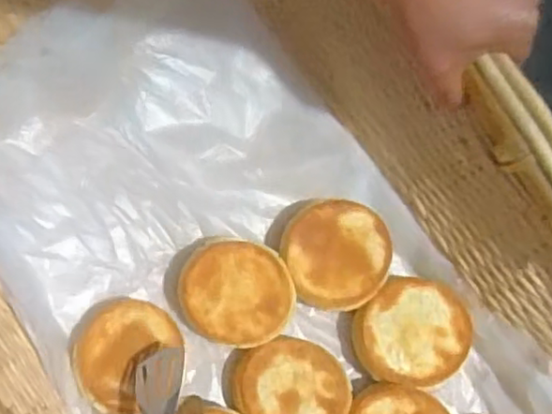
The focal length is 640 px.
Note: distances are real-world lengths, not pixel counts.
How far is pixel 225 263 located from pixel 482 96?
0.25 metres

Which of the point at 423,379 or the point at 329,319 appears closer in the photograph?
the point at 423,379

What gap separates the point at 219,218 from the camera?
644 mm

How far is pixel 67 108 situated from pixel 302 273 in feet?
0.89

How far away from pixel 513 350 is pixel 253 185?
0.934 feet

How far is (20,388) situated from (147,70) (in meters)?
0.32

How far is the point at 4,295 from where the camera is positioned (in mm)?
518

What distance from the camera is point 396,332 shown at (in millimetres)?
608

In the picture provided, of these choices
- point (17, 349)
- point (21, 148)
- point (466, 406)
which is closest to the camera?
point (17, 349)

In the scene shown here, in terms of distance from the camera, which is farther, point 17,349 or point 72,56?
point 72,56

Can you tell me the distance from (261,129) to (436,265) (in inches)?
8.58

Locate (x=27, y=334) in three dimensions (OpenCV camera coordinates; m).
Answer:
(-0.213, 0.110, 0.516)

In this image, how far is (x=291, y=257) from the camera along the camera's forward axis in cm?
61.1

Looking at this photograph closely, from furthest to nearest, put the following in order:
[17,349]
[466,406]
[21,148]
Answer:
1. [466,406]
2. [21,148]
3. [17,349]

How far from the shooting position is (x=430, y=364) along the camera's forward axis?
23.79 inches

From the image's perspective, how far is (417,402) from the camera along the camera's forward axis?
58.1 centimetres

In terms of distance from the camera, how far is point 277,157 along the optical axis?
0.66 m

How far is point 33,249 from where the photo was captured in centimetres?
56.9

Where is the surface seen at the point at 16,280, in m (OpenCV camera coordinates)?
(-0.238, 0.067, 0.552)

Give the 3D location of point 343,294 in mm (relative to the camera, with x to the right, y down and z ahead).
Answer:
(59, 83, 613)

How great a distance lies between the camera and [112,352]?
0.55m

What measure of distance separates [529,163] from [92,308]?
384mm
